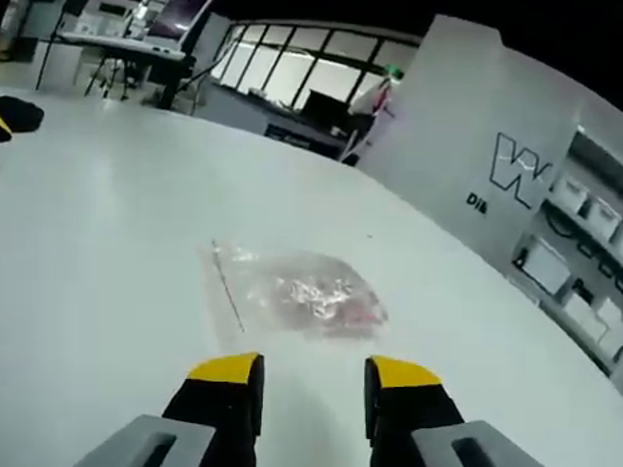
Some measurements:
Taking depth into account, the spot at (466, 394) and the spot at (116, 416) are 9.5 in apart.
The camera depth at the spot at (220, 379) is 3.2 in.
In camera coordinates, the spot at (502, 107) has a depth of 78.6 in.
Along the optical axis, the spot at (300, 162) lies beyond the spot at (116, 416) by 23.9 in.
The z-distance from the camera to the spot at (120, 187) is 8.2 in.
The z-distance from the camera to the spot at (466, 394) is 7.2 in.
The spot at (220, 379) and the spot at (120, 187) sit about 8.3 in from each other.
